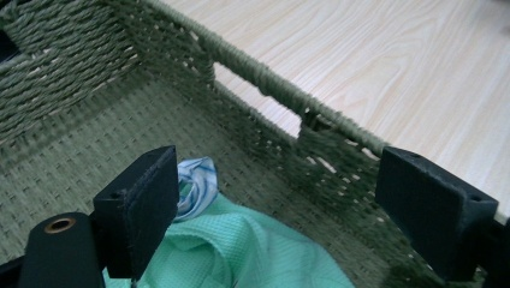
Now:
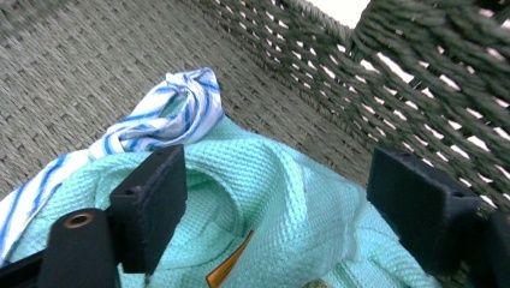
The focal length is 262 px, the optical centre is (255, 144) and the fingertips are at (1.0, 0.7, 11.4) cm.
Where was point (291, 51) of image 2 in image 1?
[265, 143]
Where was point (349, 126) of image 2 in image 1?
[313, 197]
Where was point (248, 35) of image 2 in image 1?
[236, 130]
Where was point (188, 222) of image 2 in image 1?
[190, 276]
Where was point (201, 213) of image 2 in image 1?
[200, 269]
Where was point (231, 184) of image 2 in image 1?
[221, 245]
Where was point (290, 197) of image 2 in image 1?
[258, 253]
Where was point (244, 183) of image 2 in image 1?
[230, 244]
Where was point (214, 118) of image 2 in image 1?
[210, 198]
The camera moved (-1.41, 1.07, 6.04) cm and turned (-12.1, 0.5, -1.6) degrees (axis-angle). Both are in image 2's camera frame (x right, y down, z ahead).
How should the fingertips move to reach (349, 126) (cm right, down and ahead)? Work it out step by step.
Same point in image 1: (313, 197)
Lens distortion: small
Without the rotation = (313, 197) rotated by (12.1, -0.5, 1.6) degrees = (309, 142)
Parallax in x = 309 - 349 = -40 px
Pixels from centre = 309 - 255 = 54 px
Depth = (focal length * move right - pixels from centre * move ahead) / parallax = (262 * (-1.41) - 54 * 6.04) / (-40) = (-369.42 - 326.16) / (-40) = -695.58 / (-40) = 17.4 cm
Right of the camera = (x - centre x) * depth / focal length = (349 - 255) * 17.4 / 262 = 6.2 cm
Down from the camera = (y - centre y) * depth / focal length = (126 - 144) * 17.4 / 262 = -1.2 cm
From the fingertips = (right, down, depth) - fingertips = (6.2, -1.2, 17.4) - (1.0, 0.7, 11.4) = (5.2, -1.9, 6.0) cm
If I closed now, would that point be between the fingertips? no
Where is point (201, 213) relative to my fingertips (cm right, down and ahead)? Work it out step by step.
Same point in image 1: (200, 269)
Lens distortion: small
Without the rotation = (200, 269) rotated by (12.1, -0.5, 1.6) degrees = (199, 205)
Parallax in y = 205 - 213 = -8 px, too small to triangulate
Depth ~ 13.3 cm
Right of the camera = (x - centre x) * depth / focal length = (201 - 255) * 13.3 / 262 = -2.7 cm
Down from the camera = (y - centre y) * depth / focal length = (213 - 144) * 13.3 / 262 = 3.5 cm
From the fingertips = (right, down, depth) - fingertips = (-2.7, 3.5, 13.3) - (1.0, 0.7, 11.4) = (-3.7, 2.8, 1.9) cm
If I closed now, would that point be between the fingertips? no
